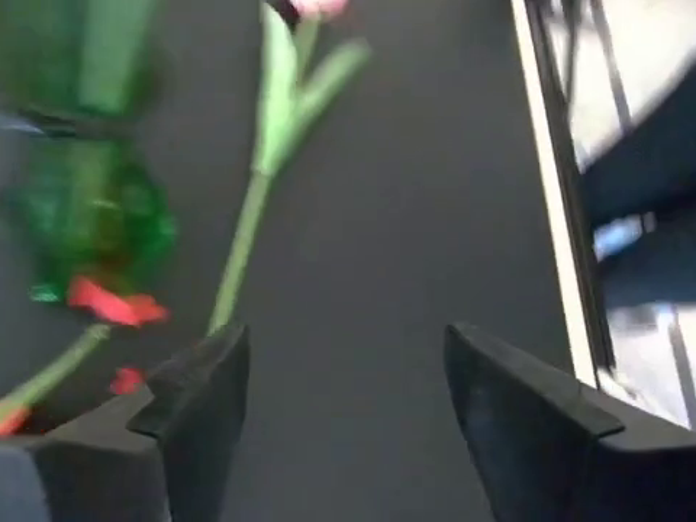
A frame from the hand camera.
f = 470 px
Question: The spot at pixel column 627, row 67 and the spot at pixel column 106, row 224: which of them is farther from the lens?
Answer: the spot at pixel column 627, row 67

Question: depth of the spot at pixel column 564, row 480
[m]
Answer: 0.067 m

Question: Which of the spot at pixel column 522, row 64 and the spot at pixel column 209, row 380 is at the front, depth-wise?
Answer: the spot at pixel column 209, row 380

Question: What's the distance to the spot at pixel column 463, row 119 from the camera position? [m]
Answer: 0.325 m

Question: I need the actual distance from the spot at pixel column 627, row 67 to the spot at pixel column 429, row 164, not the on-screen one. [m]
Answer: 2.427 m

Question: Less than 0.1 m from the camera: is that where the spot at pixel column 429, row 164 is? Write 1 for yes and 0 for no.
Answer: 0

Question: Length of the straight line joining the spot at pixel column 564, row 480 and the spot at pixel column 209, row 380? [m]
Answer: 0.054 m

